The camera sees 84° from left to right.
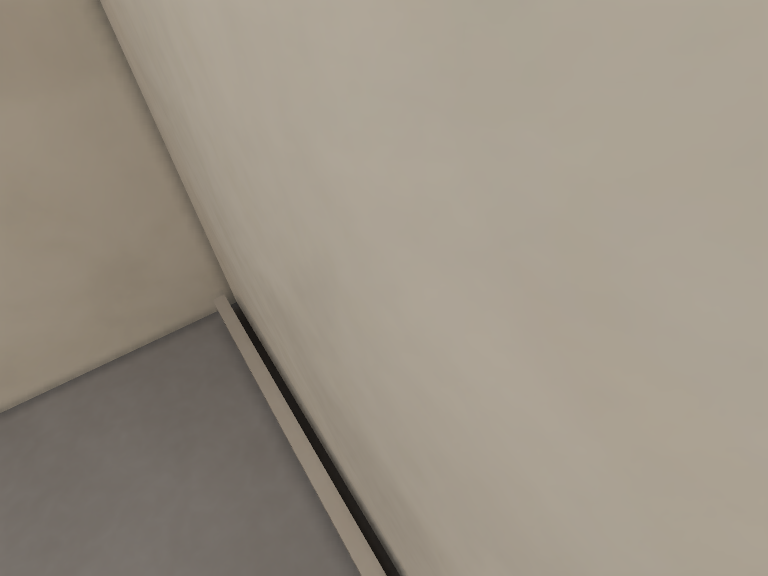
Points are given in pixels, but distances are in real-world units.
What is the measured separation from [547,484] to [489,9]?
0.585 feet

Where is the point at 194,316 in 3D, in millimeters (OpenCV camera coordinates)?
(-649, 98, 1458)

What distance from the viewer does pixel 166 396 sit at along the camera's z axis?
4.158 ft

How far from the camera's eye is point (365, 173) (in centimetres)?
19.9

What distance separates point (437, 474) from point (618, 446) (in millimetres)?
212

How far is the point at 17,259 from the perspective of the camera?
1.058 metres

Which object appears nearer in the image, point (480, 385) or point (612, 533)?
point (612, 533)

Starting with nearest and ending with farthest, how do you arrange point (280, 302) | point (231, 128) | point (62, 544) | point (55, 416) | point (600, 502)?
1. point (600, 502)
2. point (231, 128)
3. point (280, 302)
4. point (62, 544)
5. point (55, 416)

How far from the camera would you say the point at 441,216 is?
0.528ft

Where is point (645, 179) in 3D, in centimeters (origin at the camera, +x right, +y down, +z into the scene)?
(5.5, -2.3, 8.9)

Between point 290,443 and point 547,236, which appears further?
point 290,443

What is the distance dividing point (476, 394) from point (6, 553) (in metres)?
1.344

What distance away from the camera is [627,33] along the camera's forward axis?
0.262ft

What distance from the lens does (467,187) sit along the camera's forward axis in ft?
0.460

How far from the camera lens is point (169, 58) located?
1.631 ft

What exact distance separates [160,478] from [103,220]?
2.255 ft

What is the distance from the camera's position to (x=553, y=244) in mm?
119

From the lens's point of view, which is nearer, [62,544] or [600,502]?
[600,502]

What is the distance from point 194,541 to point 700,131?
1207mm

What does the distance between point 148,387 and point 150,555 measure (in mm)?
481

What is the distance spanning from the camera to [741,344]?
88mm

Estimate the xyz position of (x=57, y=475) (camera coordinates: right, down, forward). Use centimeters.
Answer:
(-85.7, 49.2, 111.8)

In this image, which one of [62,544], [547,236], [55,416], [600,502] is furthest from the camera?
[55,416]
